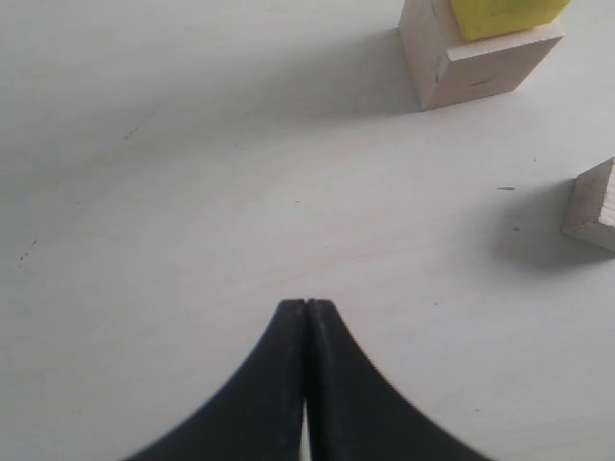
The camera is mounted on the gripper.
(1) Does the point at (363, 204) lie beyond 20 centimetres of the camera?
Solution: yep
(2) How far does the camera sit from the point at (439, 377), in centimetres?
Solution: about 34.5 centimetres
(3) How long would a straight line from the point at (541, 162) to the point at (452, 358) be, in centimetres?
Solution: about 16.9 centimetres
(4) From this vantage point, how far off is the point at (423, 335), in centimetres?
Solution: about 35.1 centimetres
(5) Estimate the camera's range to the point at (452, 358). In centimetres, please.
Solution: about 34.7 centimetres
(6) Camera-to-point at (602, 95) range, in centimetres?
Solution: about 38.8 centimetres
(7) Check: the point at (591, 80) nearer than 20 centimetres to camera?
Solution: nope
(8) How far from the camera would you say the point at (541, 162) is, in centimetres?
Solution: about 37.8 centimetres
